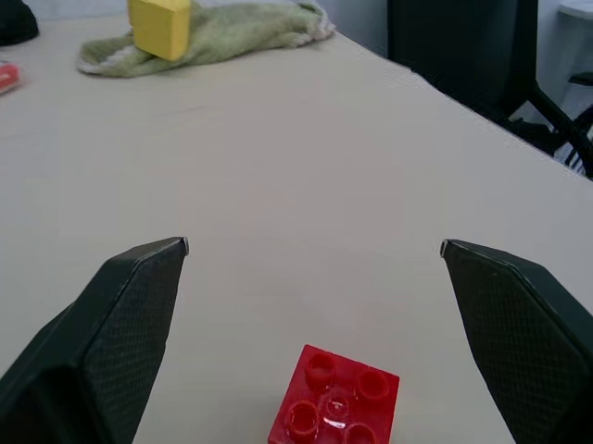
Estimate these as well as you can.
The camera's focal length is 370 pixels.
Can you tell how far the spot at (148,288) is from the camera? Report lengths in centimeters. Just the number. 7.5
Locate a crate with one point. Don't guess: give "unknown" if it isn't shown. unknown
